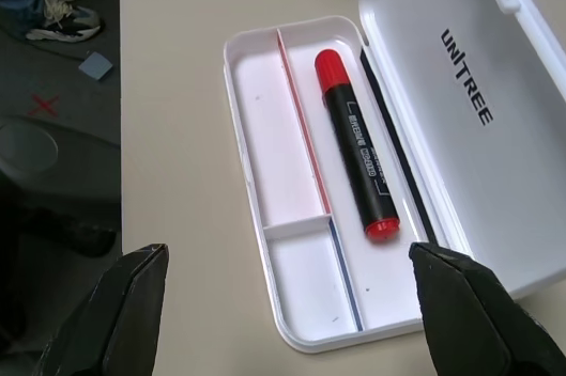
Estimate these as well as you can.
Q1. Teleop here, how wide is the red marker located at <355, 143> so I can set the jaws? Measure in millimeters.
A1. Maybe 16 mm.

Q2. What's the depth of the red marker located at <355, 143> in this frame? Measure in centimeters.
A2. 22.9 cm or so.

